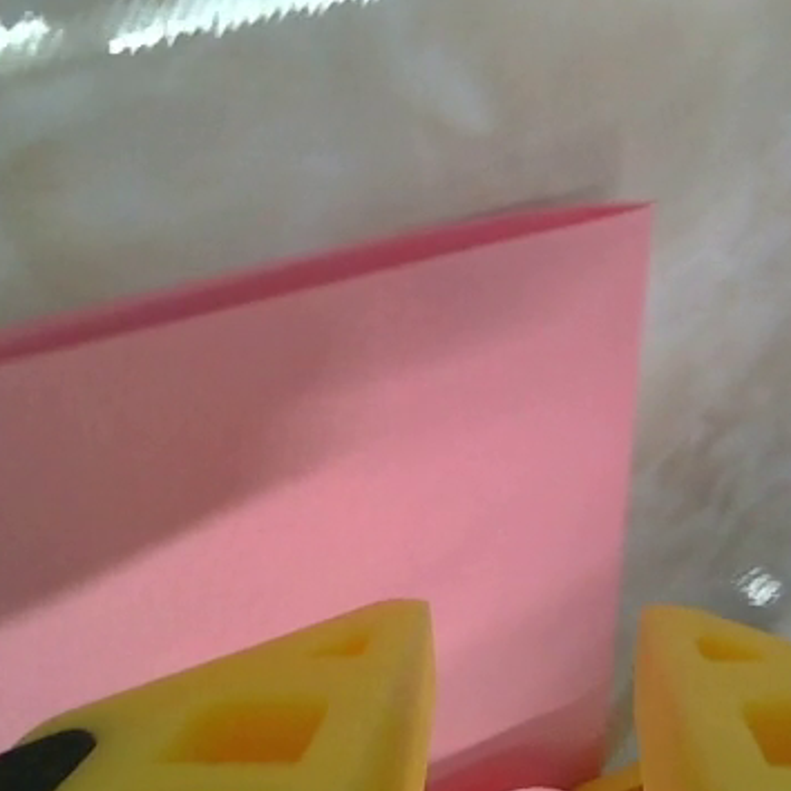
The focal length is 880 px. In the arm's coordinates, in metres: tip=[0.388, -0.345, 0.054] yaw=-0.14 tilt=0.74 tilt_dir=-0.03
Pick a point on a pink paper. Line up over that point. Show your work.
Pink paper: at (103, 499)
Spot straight below the gripper: (356, 503)
Gap right in the image ~ -0.030 m
Gap up in the image ~ 0.013 m
Image right, in the arm's axes = (cos(yaw), sin(yaw)) = (cos(-0.14), sin(-0.14)) = (0.990, -0.140)
Image up, in the arm's axes = (-sin(yaw), cos(yaw)) = (0.140, 0.990)
Move = gap right * image right + gap up * image up = -0.030 * (0.990, -0.140) + 0.013 * (0.140, 0.990) = (-0.028, 0.017) m
Goal = tip + move = (0.388, -0.345) + (-0.028, 0.017) = (0.360, -0.328) m
Distance to move = sqrt((-0.028)**2 + 0.017**2) = 0.033 m
Already lined up (within 0.02 m)? 0.033 >= 0.02, so no
